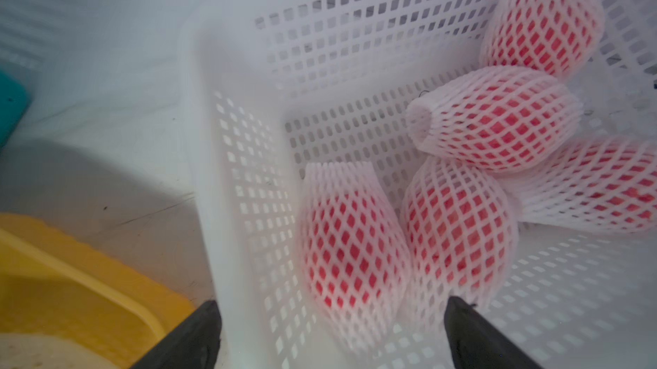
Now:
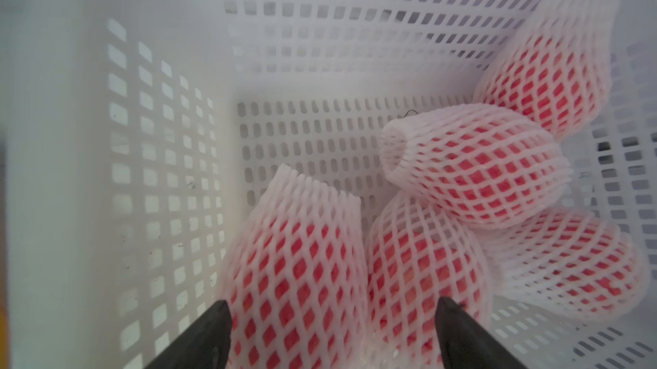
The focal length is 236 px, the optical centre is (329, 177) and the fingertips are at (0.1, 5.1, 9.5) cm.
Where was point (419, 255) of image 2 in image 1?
[448, 211]
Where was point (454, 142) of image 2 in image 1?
[471, 104]
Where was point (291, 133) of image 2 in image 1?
[328, 135]
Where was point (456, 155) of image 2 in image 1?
[475, 114]
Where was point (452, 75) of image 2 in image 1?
[453, 51]
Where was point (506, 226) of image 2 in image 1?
[532, 165]
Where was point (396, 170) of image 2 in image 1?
[426, 140]
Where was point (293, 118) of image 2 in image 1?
[327, 124]
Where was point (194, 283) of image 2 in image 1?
[287, 260]
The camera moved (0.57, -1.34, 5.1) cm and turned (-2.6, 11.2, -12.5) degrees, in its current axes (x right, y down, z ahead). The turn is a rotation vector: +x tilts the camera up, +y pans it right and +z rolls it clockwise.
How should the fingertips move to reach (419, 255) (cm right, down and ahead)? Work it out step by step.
Same point in image 1: (448, 211)
Lens distortion: small
Corrected for the turn = (448, 211) rotated by (2.6, -11.2, 12.5) degrees = (386, 216)
Disparity in y = 216 - 255 = -39 px
Pixels from centre = 216 - 177 = 39 px
Depth = (focal length · move down - pixels from centre · move ahead) / disparity = (236 · (-1.34) - 39 · 5.1) / (-39) = (-316.24 - 198.9) / (-39) = -515.14 / (-39) = 13.2 cm
Right of the camera ≈ 5.0 cm
Down from the camera ≈ 4.1 cm
From the fingertips = (right, down, depth) - fingertips = (5.0, 4.1, 13.2) - (0.1, 5.1, 9.5) = (4.9, -1.0, 3.7) cm
Between the fingers? no
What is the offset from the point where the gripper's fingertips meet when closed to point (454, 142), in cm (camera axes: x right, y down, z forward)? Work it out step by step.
Same point in image 1: (471, 104)
Lens distortion: small
Corrected for the turn = (471, 104) rotated by (2.6, -11.2, 12.5) degrees = (428, 125)
Disparity in x = 428 - 454 = -26 px
Pixels from centre = 428 - 329 = 99 px
Depth = (focal length · move right - pixels from centre · move ahead) / disparity = (236 · 0.57 - 99 · 5.1) / (-26) = (134.52 - 504.9) / (-26) = -370.38 / (-26) = 14.2 cm
Right of the camera = (x - centre x) · depth / focal length = (454 - 329) · 14.2 / 236 = 7.5 cm
Down from the camera = (y - centre y) · depth / focal length = (142 - 177) · 14.2 / 236 = -2.1 cm
From the fingertips = (right, down, depth) - fingertips = (7.5, -2.1, 14.2) - (0.1, 5.1, 9.5) = (7.4, -7.2, 4.7) cm
Between the fingers? no
